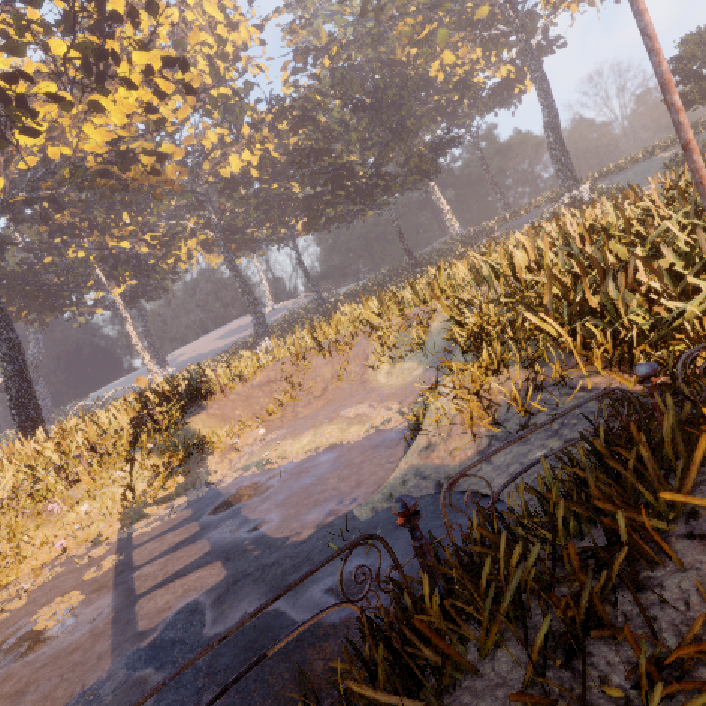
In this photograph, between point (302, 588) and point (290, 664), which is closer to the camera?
point (290, 664)

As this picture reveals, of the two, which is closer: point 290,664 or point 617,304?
point 290,664

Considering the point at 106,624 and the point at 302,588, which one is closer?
the point at 302,588

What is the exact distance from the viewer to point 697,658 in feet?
5.41

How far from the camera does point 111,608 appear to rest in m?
6.92

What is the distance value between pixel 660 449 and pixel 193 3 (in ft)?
160

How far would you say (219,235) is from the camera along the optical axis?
155 ft

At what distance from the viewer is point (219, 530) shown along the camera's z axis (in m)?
8.18

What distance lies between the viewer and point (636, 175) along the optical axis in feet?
108

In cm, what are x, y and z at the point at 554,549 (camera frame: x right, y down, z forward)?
(99, 95, 236)

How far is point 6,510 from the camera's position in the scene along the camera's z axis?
11.7 meters

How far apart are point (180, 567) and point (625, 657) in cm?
681

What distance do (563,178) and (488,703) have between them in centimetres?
4037

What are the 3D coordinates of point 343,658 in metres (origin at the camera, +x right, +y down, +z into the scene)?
(-0.07, 2.43, 3.99)

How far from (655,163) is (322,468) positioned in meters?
36.8

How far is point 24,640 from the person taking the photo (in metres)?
7.07

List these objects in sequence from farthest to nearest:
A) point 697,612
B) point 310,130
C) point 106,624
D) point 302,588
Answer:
point 310,130 → point 106,624 → point 302,588 → point 697,612

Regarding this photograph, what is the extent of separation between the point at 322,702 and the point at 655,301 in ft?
17.6

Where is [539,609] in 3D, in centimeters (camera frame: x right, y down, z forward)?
(86, 117, 224)

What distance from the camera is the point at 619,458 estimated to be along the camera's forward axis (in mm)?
2971

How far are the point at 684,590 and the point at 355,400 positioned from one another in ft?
35.4

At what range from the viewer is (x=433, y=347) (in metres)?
12.4

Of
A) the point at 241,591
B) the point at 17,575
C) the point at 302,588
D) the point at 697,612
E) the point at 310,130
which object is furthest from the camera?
the point at 310,130
